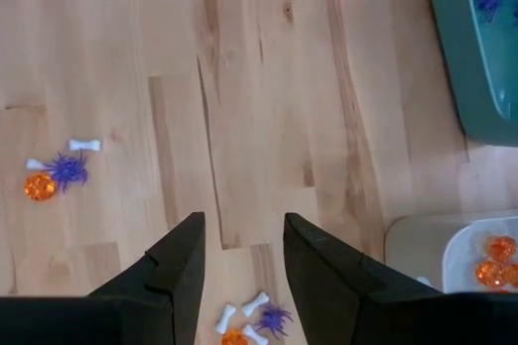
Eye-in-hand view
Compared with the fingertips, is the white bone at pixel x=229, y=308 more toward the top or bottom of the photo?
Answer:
The white bone at pixel x=229, y=308 is closer to the bottom edge than the fingertips.
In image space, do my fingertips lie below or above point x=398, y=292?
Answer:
In the image, the fingertips are above point x=398, y=292.
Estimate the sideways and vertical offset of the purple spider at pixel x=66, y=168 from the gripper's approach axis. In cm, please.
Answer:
Aligning the claw with the purple spider at pixel x=66, y=168 in the gripper's frame takes 13.7 centimeters to the left and 3.2 centimeters down.
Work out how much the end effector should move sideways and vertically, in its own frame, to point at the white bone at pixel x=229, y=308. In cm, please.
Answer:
The alignment correction needed for the white bone at pixel x=229, y=308 in the gripper's frame is 0.2 centimeters to the left and 14.7 centimeters down.
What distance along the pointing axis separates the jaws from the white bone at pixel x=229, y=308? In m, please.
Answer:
The fingertips would come level with the white bone at pixel x=229, y=308 after a forward move of 0.121 meters.
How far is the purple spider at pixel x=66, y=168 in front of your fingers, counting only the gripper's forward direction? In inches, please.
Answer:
The fingertips would come level with the purple spider at pixel x=66, y=168 after a forward move of 6.1 inches.
